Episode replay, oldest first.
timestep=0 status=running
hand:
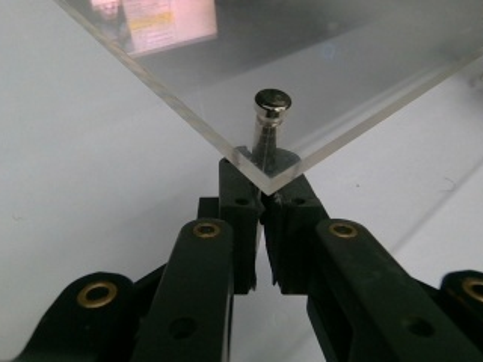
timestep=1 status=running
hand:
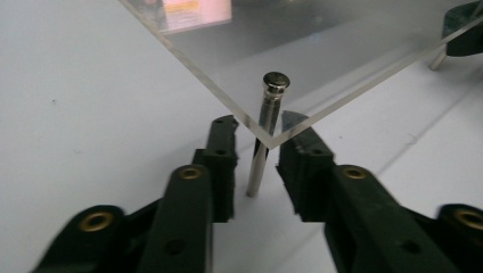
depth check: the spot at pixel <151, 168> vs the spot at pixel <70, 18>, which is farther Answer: spot at pixel <70, 18>
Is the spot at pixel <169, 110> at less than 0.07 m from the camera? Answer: Nope
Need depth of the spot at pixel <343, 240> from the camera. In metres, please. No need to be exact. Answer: 0.07
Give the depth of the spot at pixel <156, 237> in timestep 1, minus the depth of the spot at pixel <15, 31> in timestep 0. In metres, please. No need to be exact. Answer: -0.12
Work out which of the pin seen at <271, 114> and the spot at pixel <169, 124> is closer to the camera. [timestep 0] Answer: pin seen at <271, 114>
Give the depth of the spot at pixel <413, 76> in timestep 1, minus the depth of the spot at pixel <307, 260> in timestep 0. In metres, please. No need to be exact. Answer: 0.13
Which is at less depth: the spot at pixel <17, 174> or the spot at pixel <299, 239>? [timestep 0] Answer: spot at pixel <299, 239>
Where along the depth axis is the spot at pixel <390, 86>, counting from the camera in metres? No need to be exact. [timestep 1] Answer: 0.20
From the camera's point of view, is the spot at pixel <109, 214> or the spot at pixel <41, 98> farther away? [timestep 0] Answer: spot at pixel <41, 98>
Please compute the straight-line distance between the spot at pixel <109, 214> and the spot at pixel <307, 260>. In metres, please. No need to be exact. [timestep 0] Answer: 0.08
